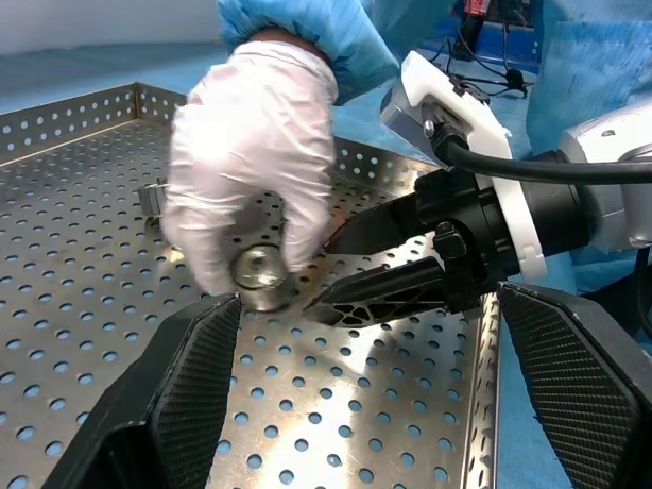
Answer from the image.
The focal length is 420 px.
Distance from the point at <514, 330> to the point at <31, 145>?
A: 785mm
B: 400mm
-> B
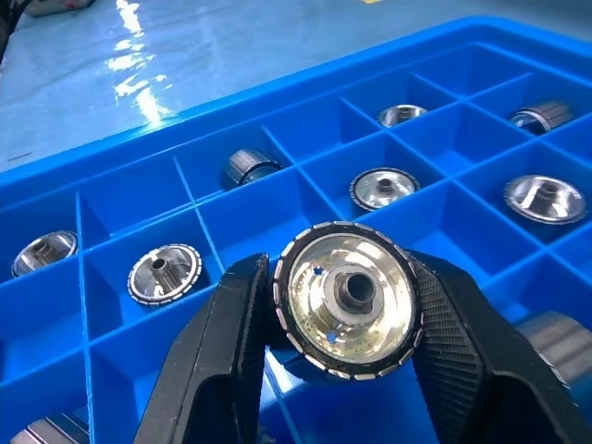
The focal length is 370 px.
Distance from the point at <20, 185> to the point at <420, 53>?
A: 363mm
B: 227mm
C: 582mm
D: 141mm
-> B
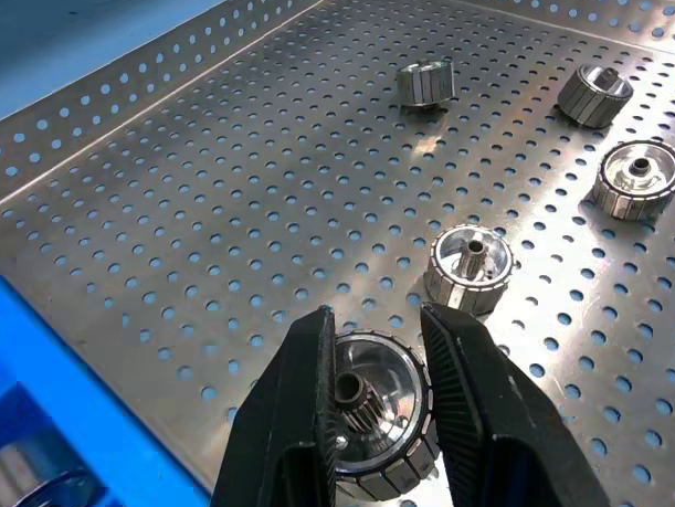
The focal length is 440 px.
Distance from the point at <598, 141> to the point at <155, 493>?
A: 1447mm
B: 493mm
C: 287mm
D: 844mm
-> C
